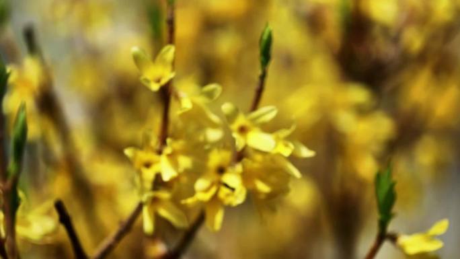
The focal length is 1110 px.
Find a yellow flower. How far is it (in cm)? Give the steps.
Position in the image: (218, 187)
Opposite edges: (210, 228), (226, 151)
Size in the image = √((226 - 210)² + (228 - 151)²) = 79 px
Real size ≈ 2.8 cm
Depth = focal length · real size / size in the image = 1110 · 2.8 / 79 = 39.3 cm
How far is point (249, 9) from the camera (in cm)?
68.3
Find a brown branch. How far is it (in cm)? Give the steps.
Position in the image: (63, 129)
Opposite edges: (25, 26), (95, 226)
Size in the image = √((95 - 25)² + (226 - 26)²) = 212 px
Real size ≈ 10.0 cm
Depth = focal length · real size / size in the image = 1110 · 10.0 / 212 = 52.4 cm
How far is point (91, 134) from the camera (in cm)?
64.8
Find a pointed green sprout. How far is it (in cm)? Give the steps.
Position in the image: (17, 155)
Opposite edges: (13, 218), (22, 103)
Size in the image = √((22 - 13)² + (218 - 103)²) = 115 px
Real size ≈ 3.8 cm
Depth = focal length · real size / size in the image = 1110 · 3.8 / 115 = 36.7 cm
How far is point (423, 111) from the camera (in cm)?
64.5
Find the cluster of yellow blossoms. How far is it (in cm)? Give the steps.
Position in the image: (220, 157)
Opposite edges: (140, 81), (287, 188)
Size in the image = √((287 - 140)² + (188 - 81)²) = 182 px
Real size ≈ 6.4 cm
Depth = focal length · real size / size in the image = 1110 · 6.4 / 182 = 39.0 cm
